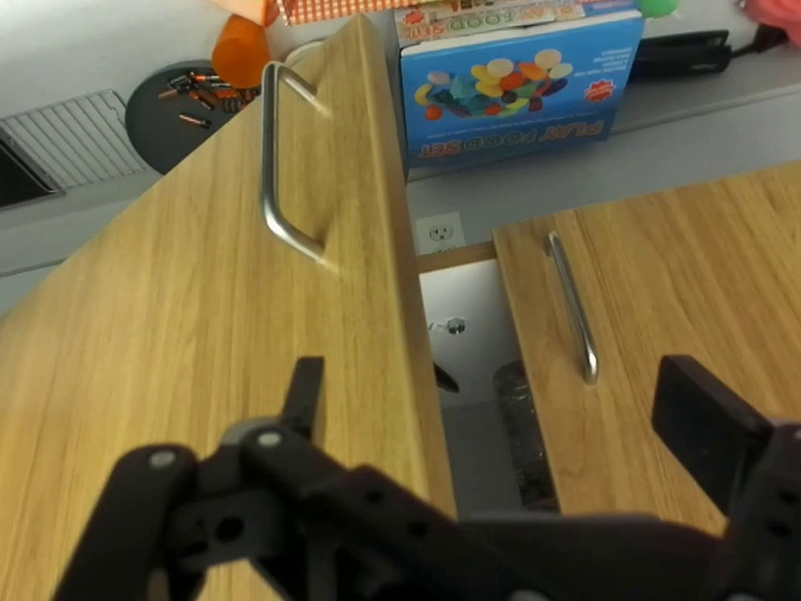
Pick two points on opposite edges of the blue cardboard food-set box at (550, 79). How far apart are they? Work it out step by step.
Physical size ≈ 27.6 cm
Endpoints: (404, 108), (631, 64)
Apparent size = sqrt((631 - 404)^2 + (108 - 64)^2) = 231 px
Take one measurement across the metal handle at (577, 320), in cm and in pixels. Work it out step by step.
Physical size ≈ 10.4 cm
Endpoints: (551, 232), (595, 381)
Apparent size = sqrt((595 - 551)^2 + (381 - 232)^2) = 155 px
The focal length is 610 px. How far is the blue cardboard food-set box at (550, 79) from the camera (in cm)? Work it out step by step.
Depth = focal length * physical size / apparent size = 610 * 27.6 / 231 = 72.9 cm
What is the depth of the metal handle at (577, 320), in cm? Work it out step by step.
Depth = focal length * physical size / apparent size = 610 * 10.4 / 155 = 40.9 cm
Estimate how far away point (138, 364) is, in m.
0.332
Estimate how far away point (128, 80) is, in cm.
90.5
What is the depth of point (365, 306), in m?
0.230
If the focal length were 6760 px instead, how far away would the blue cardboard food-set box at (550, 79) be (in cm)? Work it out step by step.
Depth = focal length * physical size / apparent size = 6760 * 27.6 / 231 = 807.7 cm
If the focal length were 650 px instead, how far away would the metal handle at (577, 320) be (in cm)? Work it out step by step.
Depth = focal length * physical size / apparent size = 650 * 10.4 / 155 = 43.6 cm
